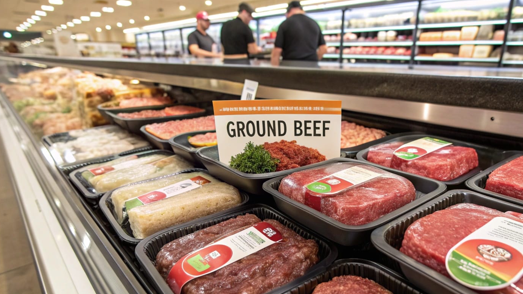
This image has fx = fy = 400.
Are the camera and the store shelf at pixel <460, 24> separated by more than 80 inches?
yes

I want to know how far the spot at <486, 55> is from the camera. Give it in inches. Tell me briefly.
Around 138.3 inches.

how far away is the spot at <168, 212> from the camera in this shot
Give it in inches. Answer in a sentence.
It's about 29.7 inches away.

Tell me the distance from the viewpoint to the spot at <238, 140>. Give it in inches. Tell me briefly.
Around 34.0 inches.

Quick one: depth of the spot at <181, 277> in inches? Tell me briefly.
About 23.1 inches from the camera.

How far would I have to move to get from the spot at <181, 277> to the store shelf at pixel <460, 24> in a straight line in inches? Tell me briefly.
Roughly 146.4 inches.

